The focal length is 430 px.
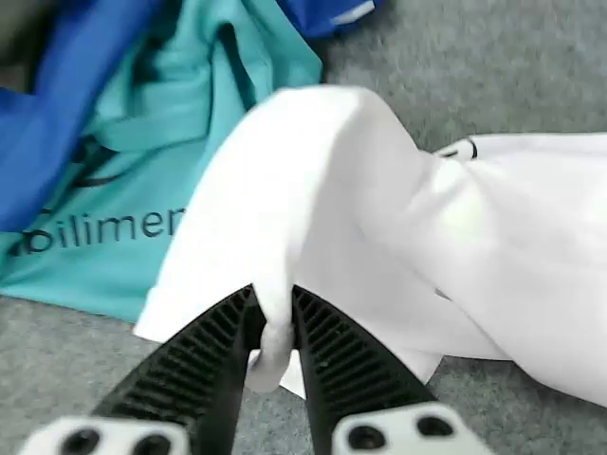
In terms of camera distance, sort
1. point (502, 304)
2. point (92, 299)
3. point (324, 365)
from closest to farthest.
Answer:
1. point (324, 365)
2. point (502, 304)
3. point (92, 299)

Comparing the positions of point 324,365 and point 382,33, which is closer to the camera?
point 324,365

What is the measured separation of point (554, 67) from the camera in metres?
0.217

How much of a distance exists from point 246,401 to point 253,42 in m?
0.161

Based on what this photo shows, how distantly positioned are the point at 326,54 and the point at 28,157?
5.96 inches

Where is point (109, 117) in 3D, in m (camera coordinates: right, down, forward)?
(-0.077, -0.044, 0.182)

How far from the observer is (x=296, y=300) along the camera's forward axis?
0.118 meters

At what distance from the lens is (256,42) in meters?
0.188

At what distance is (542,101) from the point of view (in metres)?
0.213

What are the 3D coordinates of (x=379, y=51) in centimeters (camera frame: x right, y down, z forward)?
(4.7, -9.0, 22.9)

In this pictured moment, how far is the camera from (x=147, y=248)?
8.37 inches

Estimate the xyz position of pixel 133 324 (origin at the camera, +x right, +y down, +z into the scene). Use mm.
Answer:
(-77, 50, 211)

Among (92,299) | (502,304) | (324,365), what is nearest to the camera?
(324,365)

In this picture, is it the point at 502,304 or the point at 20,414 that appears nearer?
the point at 502,304

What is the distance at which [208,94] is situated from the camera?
194 mm

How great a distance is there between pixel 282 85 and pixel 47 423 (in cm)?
19.7

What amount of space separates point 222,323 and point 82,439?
0.041 meters

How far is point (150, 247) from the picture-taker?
212 mm

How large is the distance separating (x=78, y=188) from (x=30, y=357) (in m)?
0.088

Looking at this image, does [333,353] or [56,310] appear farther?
[56,310]

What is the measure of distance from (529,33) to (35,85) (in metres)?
0.239

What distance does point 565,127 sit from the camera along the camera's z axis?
0.211m

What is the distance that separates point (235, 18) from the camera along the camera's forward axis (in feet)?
0.575
